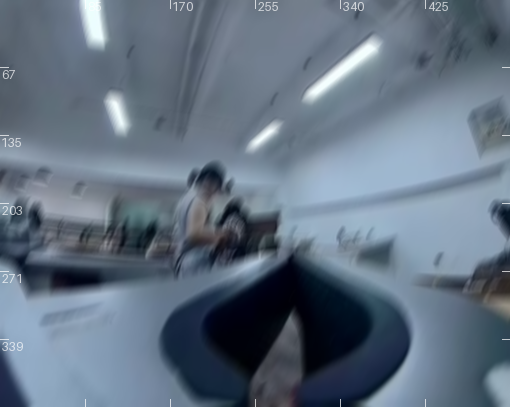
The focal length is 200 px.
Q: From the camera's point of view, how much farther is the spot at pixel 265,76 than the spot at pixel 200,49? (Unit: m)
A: 0.48 meters
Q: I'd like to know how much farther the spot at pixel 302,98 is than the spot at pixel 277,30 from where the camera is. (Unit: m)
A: 1.27 meters
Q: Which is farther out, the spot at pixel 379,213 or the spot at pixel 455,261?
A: the spot at pixel 379,213
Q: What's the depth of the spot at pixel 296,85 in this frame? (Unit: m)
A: 2.81 meters
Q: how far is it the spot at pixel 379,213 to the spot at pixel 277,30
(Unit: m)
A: 3.06 meters
